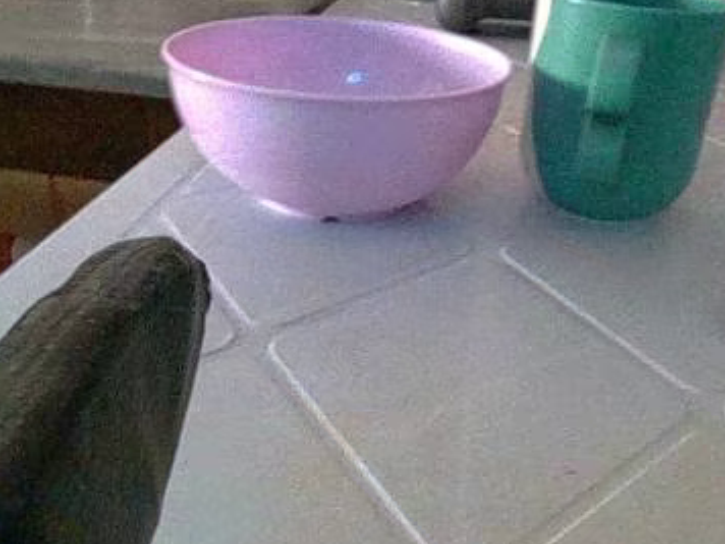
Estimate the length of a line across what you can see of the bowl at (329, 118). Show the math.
Actual span ~ 12.0 cm
Edges: (180, 118), (493, 118)
Apparent span = 493 - 180 = 313 px
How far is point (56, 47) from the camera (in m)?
0.556
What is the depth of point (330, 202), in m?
0.317
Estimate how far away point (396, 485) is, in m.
0.204
